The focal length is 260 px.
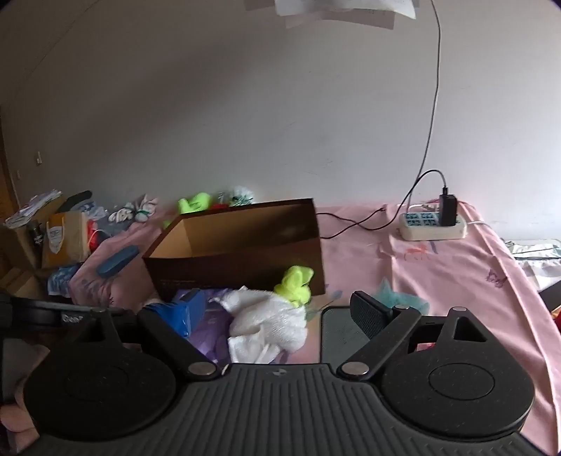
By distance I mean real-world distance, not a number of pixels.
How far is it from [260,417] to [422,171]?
0.803m

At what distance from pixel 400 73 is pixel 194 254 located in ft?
2.457

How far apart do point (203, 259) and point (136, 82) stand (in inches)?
32.49

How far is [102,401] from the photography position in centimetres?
3.6

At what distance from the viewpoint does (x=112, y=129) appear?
888mm

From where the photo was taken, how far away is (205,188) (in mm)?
907

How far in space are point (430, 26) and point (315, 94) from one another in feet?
1.379

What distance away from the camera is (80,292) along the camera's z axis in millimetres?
612

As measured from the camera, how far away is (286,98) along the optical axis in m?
0.694

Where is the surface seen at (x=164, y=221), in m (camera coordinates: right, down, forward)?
(-0.391, -0.020, 0.822)

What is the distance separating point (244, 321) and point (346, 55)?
0.694 metres

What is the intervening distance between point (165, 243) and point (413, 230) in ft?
1.812

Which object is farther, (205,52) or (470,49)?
(205,52)

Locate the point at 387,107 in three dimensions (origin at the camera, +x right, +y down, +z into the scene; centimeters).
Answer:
(29.8, -33.6, 63.3)

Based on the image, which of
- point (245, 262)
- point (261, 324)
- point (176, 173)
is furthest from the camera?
point (176, 173)

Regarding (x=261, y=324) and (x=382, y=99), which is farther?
(x=382, y=99)

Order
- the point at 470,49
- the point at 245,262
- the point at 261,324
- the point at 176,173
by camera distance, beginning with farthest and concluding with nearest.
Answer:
the point at 176,173
the point at 470,49
the point at 245,262
the point at 261,324

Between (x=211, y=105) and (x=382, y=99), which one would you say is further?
(x=211, y=105)

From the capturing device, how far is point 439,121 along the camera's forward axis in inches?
23.69

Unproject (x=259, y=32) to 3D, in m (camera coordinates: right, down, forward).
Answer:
(-0.061, -0.572, 0.608)

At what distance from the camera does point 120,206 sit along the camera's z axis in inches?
40.48

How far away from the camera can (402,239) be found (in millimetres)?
556

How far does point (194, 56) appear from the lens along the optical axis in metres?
0.683
